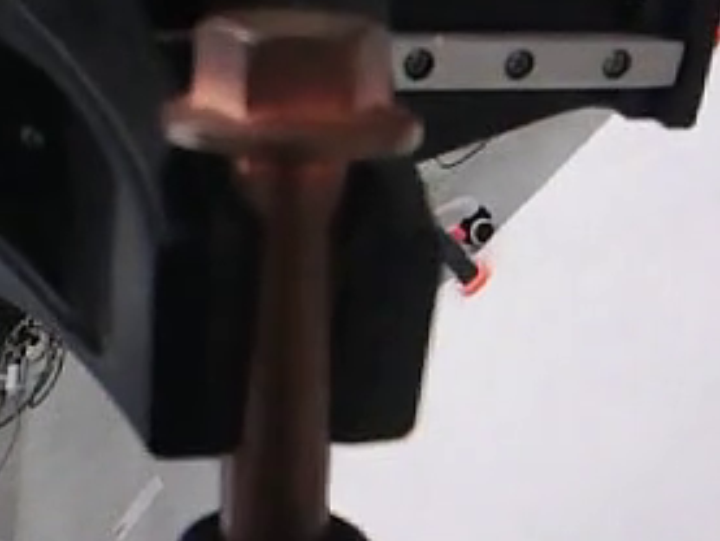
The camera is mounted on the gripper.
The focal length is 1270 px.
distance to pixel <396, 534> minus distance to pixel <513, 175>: -1697 millimetres.
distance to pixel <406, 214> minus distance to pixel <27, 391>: -3689 millimetres.
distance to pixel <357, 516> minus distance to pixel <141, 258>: 536 millimetres.
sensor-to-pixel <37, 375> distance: 3789 millimetres.
